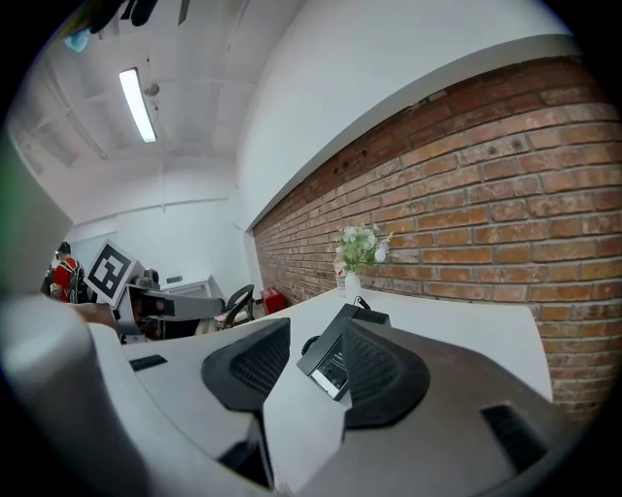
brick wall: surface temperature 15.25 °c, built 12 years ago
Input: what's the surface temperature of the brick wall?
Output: the brick wall's surface temperature is 15.25 °c.
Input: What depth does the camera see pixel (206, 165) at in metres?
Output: 2.36 m
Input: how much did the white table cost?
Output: can't tell from the photo
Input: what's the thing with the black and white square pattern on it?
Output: it's a printed marker tag, like the ones used for tracking.
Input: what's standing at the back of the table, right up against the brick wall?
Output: it's a white vase with flowers in it.
